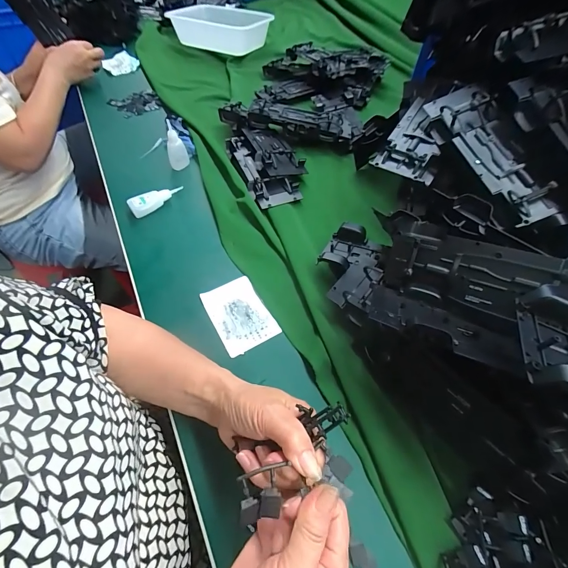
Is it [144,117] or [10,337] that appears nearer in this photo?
[10,337]

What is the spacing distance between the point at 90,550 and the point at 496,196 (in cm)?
45.4

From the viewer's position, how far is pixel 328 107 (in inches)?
25.83

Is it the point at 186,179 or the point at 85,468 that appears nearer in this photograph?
the point at 85,468

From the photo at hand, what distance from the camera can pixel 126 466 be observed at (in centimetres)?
23.3

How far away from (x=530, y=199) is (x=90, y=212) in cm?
84.0

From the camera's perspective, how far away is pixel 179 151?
53.8cm

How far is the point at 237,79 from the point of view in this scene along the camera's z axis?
75.8 centimetres

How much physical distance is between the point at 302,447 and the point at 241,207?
0.375 metres

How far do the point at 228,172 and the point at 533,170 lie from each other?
423 mm

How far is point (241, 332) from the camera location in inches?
15.19

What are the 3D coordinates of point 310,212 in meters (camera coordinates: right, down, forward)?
(0.044, -0.118, 0.509)

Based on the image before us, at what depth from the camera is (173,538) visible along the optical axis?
28.6cm

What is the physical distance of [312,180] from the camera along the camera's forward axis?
0.538m

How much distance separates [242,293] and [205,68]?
67.4 cm

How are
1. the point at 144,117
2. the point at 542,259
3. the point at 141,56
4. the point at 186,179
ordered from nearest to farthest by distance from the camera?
the point at 542,259 < the point at 186,179 < the point at 144,117 < the point at 141,56

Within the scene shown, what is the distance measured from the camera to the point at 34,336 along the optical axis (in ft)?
0.661

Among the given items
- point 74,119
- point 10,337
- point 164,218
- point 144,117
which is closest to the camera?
point 10,337

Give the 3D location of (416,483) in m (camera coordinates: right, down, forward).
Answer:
(0.122, 0.183, 0.286)

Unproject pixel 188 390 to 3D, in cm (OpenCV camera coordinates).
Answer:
(-9.1, 10.1, 29.6)

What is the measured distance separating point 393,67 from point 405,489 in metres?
0.884

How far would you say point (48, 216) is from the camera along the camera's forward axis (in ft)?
2.328
